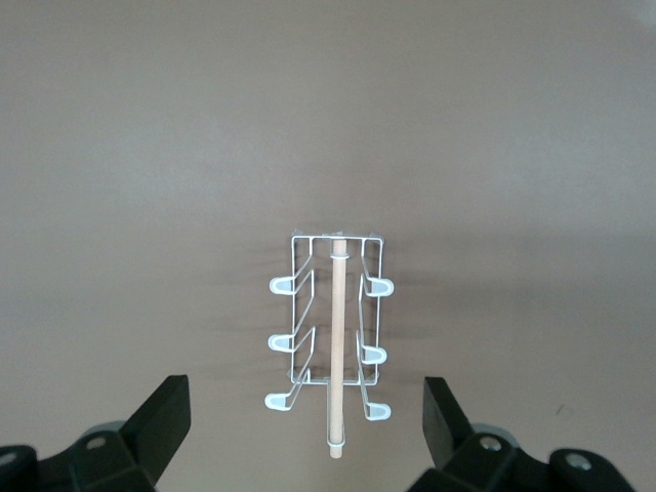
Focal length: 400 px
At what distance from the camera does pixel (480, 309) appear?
About 60.1cm
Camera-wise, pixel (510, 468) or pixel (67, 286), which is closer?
Pixel (510, 468)
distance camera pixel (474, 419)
About 62.4cm
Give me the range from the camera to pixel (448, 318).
About 60.3cm
